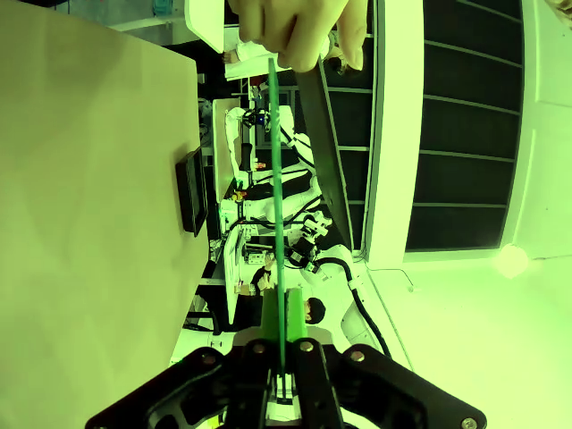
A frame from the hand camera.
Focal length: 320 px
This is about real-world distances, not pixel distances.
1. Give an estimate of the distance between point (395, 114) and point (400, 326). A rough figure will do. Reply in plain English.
The segment joining point (395, 114) and point (400, 326) has a length of 10 ft.
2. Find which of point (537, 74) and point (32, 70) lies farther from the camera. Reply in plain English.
Checking point (537, 74) against point (32, 70), the farther from the camera turns out to be point (537, 74).
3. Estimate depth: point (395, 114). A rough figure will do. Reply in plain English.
The depth at point (395, 114) is 14 ft.
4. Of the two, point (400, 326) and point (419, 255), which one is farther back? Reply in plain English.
Between point (419, 255) and point (400, 326), the one that lies farther from the camera is point (419, 255).
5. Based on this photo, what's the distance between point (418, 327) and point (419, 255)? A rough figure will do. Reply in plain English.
A straight line from point (418, 327) to point (419, 255) would be 6 ft long.
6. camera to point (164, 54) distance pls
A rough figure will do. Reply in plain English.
Along the camera's viewing axis, point (164, 54) is 2 ft out.
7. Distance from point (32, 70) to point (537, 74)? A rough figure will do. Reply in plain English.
Going straight from point (537, 74) to point (32, 70) covers 20 ft.
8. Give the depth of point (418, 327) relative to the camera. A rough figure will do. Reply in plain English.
Point (418, 327) is at a depth of 13 ft.
